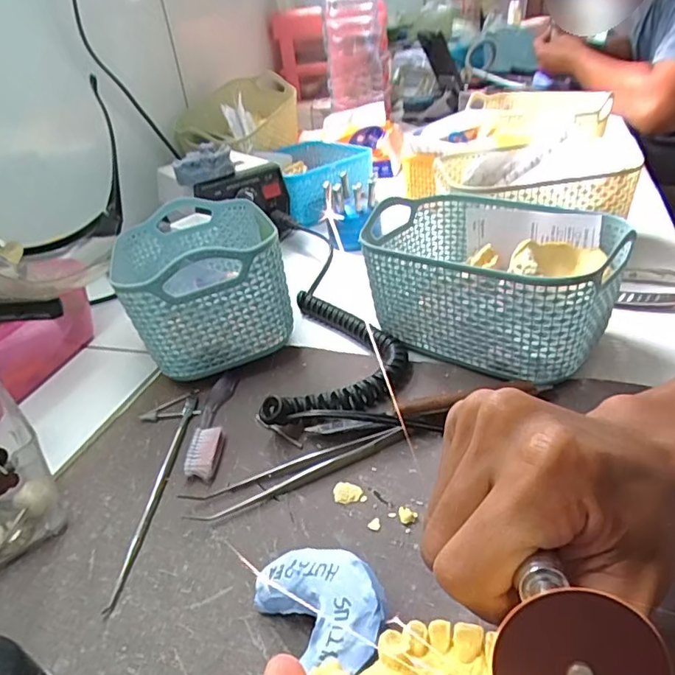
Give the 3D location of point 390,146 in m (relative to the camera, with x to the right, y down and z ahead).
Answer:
(0.074, -0.267, 0.764)

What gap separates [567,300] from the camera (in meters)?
0.309

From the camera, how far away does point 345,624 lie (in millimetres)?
207

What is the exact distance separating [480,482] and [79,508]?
0.792 feet

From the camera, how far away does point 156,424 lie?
36.6 cm

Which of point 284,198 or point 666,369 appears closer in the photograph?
point 666,369

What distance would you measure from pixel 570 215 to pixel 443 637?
0.311 metres

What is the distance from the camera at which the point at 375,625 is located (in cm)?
20.4

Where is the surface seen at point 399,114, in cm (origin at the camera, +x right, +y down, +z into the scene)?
(12.4, -45.0, 110.6)

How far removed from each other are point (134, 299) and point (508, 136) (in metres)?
0.488

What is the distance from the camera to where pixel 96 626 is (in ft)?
0.822

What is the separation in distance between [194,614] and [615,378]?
0.281 m

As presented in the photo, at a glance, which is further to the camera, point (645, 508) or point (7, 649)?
point (7, 649)

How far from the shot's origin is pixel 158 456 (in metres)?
0.340

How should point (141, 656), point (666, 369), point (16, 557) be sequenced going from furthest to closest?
point (666, 369), point (16, 557), point (141, 656)

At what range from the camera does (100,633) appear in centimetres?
24.7

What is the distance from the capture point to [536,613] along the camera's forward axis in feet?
0.371

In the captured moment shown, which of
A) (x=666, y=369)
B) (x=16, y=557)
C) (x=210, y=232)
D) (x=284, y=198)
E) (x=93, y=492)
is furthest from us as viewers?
(x=284, y=198)

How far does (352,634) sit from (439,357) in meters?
0.217

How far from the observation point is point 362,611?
20.8 centimetres

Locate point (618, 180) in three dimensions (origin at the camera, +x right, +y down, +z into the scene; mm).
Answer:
(227, -127, 443)

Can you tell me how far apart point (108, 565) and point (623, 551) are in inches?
9.37

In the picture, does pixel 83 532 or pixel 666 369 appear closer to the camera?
pixel 83 532
